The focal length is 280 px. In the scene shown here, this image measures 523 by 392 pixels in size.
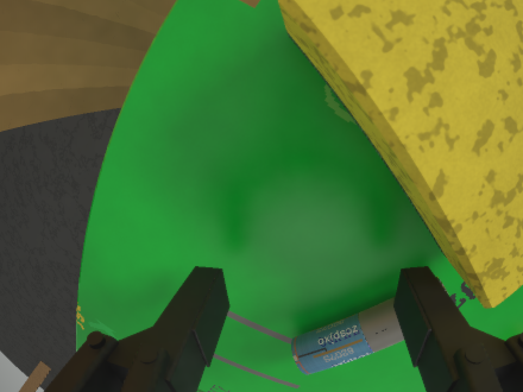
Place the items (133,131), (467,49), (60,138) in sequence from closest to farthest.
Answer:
(467,49) → (133,131) → (60,138)

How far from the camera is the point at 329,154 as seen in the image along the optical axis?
85mm

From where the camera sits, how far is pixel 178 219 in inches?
4.00

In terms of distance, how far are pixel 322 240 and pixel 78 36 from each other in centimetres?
54.0

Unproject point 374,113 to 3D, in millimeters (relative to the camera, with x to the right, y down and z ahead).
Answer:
(20, -15, 46)

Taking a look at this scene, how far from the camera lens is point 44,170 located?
103.0 cm

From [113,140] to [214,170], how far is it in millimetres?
42

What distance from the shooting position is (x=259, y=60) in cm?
7.8

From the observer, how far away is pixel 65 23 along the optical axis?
33.0 centimetres

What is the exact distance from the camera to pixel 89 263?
0.119 m

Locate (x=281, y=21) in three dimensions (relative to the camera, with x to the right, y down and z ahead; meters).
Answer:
(0.004, -0.052, 0.073)

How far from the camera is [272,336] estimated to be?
0.386 ft

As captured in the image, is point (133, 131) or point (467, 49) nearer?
point (467, 49)

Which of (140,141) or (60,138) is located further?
(60,138)

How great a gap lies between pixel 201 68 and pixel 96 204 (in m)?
0.072

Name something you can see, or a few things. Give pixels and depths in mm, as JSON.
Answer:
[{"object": "battery", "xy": [348, 339], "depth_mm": 94}, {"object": "sponge", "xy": [462, 82], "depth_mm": 40}]

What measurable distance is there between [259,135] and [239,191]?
20 mm

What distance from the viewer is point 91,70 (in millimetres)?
478
